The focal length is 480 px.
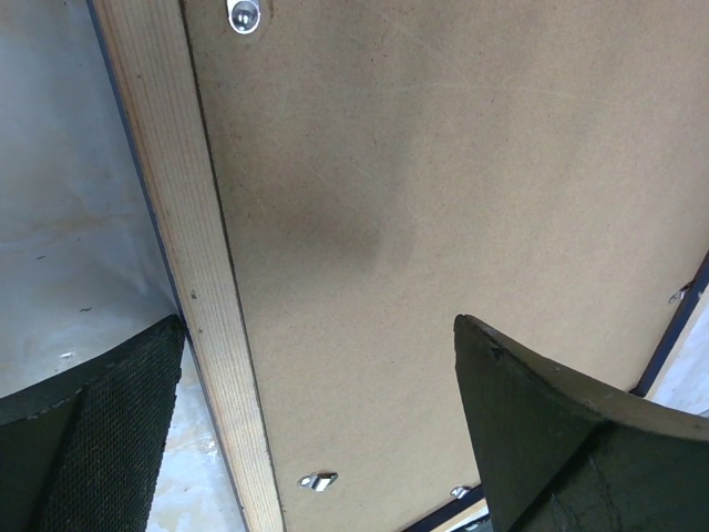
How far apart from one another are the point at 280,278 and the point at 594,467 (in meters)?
0.10

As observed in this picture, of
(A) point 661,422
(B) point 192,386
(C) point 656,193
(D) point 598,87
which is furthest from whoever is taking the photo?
(C) point 656,193

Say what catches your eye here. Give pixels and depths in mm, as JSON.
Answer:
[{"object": "board", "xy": [461, 166], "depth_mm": 171}]

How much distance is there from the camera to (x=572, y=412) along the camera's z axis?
0.08 meters

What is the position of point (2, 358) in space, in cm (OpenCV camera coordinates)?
(-9.7, 2.6, 12.4)

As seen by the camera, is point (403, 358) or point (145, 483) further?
point (403, 358)

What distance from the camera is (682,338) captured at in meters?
0.37

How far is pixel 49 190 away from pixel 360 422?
165mm

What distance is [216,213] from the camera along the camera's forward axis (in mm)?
128

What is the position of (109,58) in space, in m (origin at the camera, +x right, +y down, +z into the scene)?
(-0.052, -0.044, 0.098)

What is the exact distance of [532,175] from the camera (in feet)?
0.64

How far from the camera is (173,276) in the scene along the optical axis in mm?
131

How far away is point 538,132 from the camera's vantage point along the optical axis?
18.3 cm

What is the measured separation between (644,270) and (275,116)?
0.849 ft

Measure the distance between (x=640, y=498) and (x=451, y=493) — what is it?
11.51 inches

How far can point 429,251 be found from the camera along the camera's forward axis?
0.18 meters

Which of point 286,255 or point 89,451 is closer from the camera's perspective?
point 89,451

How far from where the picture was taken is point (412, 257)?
18.2 centimetres
